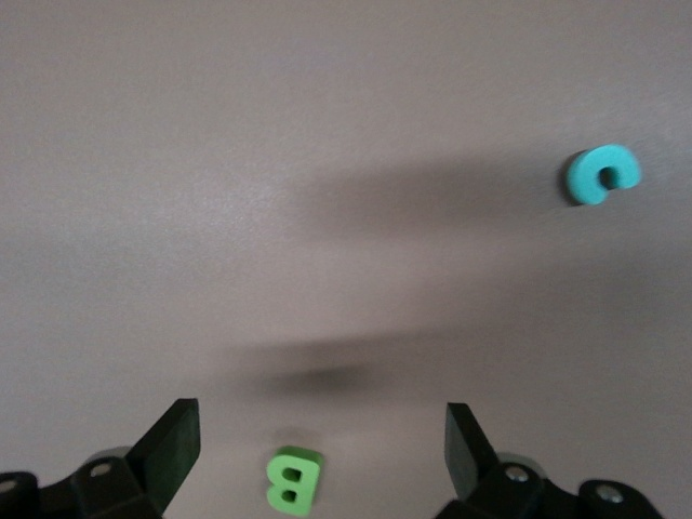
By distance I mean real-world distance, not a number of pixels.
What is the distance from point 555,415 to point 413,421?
68 millimetres

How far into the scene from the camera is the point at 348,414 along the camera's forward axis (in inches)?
8.19

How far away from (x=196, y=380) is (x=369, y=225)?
4.58 inches

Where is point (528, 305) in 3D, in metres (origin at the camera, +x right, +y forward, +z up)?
(0.083, 0.194, -0.019)

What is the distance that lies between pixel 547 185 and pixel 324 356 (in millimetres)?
129

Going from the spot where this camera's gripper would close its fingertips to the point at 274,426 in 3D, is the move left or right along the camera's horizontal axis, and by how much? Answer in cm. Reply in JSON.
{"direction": "left", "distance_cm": 2.8}

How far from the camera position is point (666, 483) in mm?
204

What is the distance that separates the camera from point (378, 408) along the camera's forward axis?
207 millimetres

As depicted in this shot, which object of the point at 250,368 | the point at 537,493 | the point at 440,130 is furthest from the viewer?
the point at 250,368

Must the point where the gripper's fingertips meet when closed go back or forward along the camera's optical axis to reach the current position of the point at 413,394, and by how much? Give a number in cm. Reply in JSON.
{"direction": "forward", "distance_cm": 4.0}

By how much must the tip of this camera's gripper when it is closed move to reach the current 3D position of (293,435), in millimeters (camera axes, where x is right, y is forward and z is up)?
(-18, 47, -24)

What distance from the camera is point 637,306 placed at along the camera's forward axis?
19.2 cm

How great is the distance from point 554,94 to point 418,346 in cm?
12.7

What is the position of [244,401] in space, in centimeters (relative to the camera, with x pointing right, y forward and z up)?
(-5.3, 21.0, -6.9)

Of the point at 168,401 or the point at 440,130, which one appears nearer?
the point at 440,130

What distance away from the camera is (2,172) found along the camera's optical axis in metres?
0.199

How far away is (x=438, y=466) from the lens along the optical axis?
210mm

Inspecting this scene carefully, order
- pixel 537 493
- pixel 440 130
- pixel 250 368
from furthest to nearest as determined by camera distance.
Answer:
pixel 250 368 → pixel 440 130 → pixel 537 493

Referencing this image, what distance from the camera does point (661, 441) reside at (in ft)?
0.659

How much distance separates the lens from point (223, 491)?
0.719 ft

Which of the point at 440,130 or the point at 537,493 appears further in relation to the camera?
the point at 440,130

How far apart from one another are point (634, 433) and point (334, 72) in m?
0.220

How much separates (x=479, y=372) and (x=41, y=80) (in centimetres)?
24.6

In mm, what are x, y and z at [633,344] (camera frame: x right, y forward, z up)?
(133, 194, -38)

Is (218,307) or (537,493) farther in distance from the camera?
(218,307)

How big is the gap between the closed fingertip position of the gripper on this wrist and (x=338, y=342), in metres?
0.046

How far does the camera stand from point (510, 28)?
0.177 m
